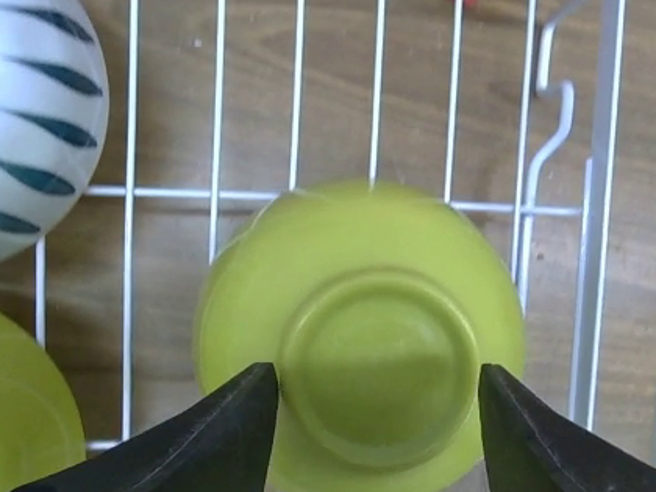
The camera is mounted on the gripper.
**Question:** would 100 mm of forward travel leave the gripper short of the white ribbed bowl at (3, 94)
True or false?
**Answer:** false

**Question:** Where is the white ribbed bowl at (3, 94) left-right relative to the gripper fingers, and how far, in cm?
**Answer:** left: 9.3 cm

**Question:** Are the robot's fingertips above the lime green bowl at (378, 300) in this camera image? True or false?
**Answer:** false

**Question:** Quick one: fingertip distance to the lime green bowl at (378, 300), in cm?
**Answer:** roughly 2.0 cm

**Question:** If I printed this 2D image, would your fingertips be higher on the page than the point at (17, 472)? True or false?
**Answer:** true

